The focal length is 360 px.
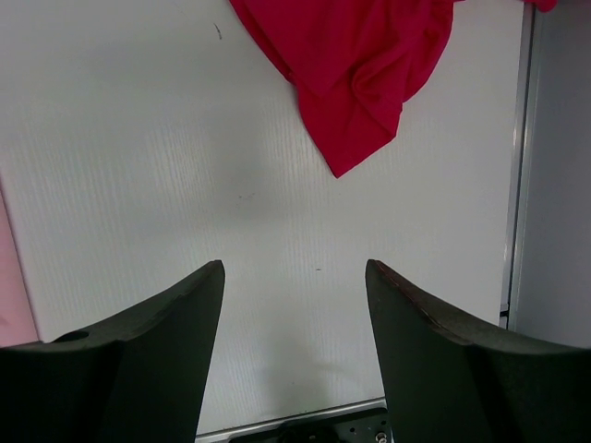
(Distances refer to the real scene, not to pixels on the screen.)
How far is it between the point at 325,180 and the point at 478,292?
0.766 feet

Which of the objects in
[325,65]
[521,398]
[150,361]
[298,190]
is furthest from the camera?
[298,190]

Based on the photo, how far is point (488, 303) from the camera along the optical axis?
0.430 metres

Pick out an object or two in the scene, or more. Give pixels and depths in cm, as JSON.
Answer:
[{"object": "red shirt", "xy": [355, 64], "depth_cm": 31.1}]

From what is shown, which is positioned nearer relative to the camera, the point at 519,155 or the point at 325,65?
the point at 325,65

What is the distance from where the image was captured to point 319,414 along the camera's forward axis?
43.3cm

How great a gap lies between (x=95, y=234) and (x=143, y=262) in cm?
4.9

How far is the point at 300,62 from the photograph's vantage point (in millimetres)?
297

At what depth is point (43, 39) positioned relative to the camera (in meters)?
0.284

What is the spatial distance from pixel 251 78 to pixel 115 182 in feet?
0.501

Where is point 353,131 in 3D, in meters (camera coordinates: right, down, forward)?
(0.053, -0.089, 0.338)

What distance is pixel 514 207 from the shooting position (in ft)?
1.360

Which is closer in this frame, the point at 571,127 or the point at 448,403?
the point at 448,403

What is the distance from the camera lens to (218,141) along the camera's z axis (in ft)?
1.076

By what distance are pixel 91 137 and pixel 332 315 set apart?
0.292 meters

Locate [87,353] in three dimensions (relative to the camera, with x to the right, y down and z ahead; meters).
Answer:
(-0.033, 0.020, 0.057)

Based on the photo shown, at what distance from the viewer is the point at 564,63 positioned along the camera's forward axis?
14.63 inches

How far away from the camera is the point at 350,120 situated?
33.5cm
